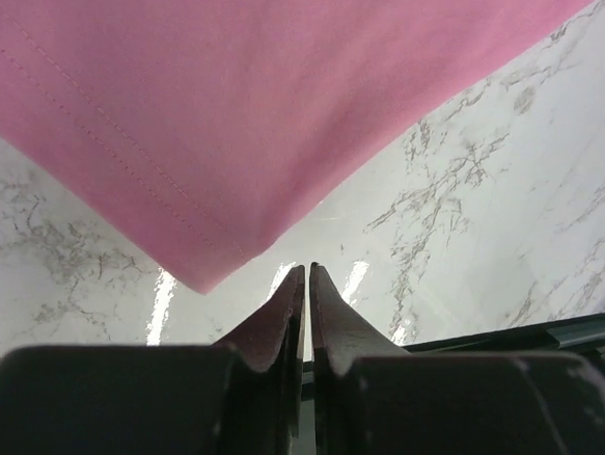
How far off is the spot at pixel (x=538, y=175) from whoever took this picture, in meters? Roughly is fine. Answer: 0.23
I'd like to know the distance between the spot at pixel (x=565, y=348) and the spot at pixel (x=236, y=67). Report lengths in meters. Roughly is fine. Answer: 0.47
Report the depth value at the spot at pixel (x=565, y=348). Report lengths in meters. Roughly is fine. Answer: 0.43
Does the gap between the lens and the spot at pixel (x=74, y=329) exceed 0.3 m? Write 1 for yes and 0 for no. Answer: 0
